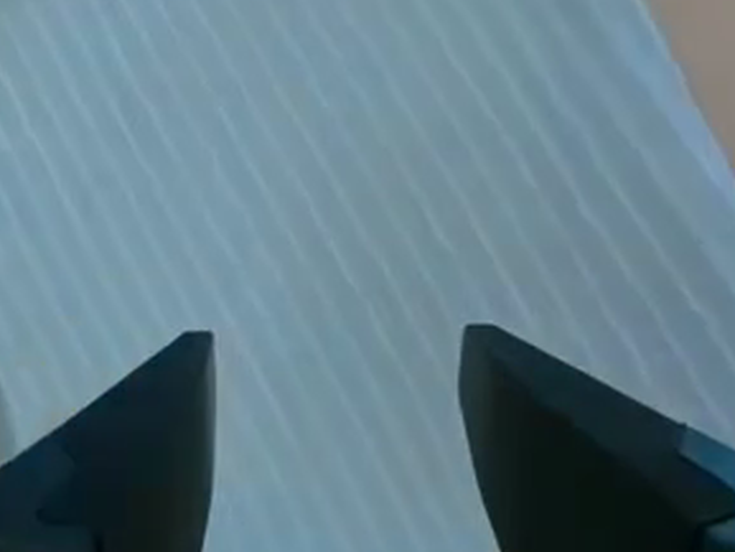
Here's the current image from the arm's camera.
Camera-to-surface at (436, 105) range?
Answer:
Approximately 19.9 centimeters.
Answer this for the image: the surface at (652, 543) closer to the camera than the surface at (85, 393)?
Answer:
yep
Please tell me the depth of the surface at (690, 270) as seen from the camera.
Answer:
Close to 19.1 centimeters.
depth of the surface at (161, 311)
Answer:
Approximately 20.6 centimeters.
Distance of the surface at (481, 103) from the lens?
Answer:
That's 19.7 centimeters.
Along the viewing direction, how far away is the surface at (609, 532)?
Answer:
7.4 centimeters, roughly.
Compute the norm of the vector from the surface at (652, 543) to the surface at (85, 393).
Answer:
The distance is about 17.0 centimeters.
